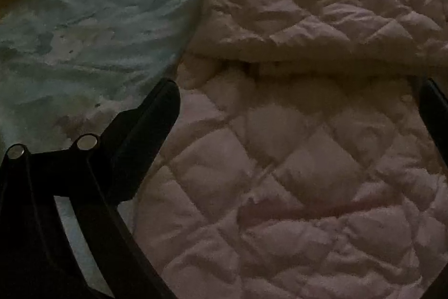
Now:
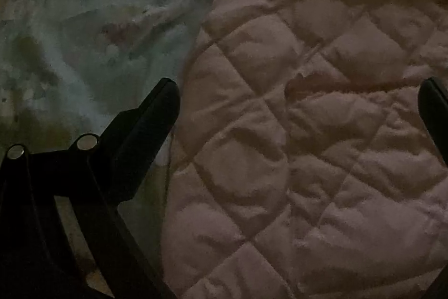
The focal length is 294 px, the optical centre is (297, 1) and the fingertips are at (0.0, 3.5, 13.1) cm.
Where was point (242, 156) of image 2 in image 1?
[199, 280]
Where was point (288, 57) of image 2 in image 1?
[239, 182]
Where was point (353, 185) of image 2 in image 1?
out of view
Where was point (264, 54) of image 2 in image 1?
[215, 182]
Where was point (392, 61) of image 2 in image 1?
[345, 181]
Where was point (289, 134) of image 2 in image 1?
[241, 259]
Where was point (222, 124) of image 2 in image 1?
[179, 250]
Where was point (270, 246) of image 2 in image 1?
out of view
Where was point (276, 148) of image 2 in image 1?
[230, 273]
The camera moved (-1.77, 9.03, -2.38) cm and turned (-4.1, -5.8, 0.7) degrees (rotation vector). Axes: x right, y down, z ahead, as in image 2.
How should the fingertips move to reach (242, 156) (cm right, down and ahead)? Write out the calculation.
Match in image 1: (199, 280)
Lens distortion: too large to triangulate
Estimated depth ~ 17.0 cm
Right of the camera ~ -3.6 cm
Down from the camera ~ 10.1 cm
From the fingertips = (right, down, depth) - fingertips = (-3.6, 10.1, 17.0) - (0.0, 3.5, 13.1) = (-3.6, 6.6, 3.9) cm
Is that point where the fingertips would close? no
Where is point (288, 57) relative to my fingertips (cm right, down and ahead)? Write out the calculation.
Match in image 1: (239, 182)
Lens distortion: too large to triangulate
Estimated depth ~ 24.9 cm
Right of the camera = (x - centre x) * depth / focal length = (288 - 297) * 24.9 / 294 = -0.8 cm
Down from the camera = (y - centre y) * depth / focal length = (57 - 1) * 24.9 / 294 = 4.7 cm
From the fingertips = (right, down, depth) - fingertips = (-0.8, 4.7, 24.9) - (0.0, 3.5, 13.1) = (-0.8, 1.2, 11.8) cm
Is that point where the fingertips would close? no
